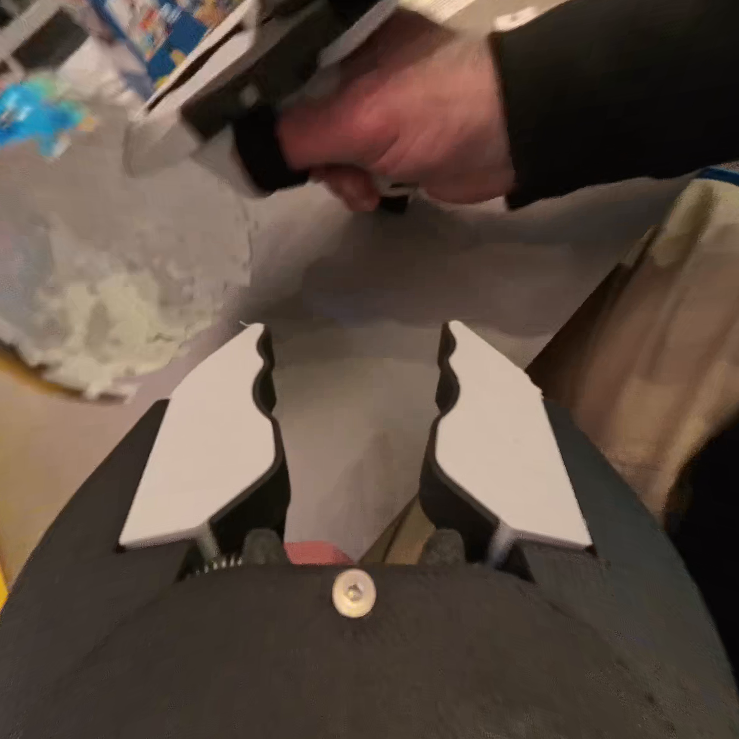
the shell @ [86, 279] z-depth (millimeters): 150
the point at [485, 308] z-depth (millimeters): 204
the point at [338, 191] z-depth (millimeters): 193
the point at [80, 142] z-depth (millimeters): 148
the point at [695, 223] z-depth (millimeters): 231
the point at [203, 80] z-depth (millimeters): 131
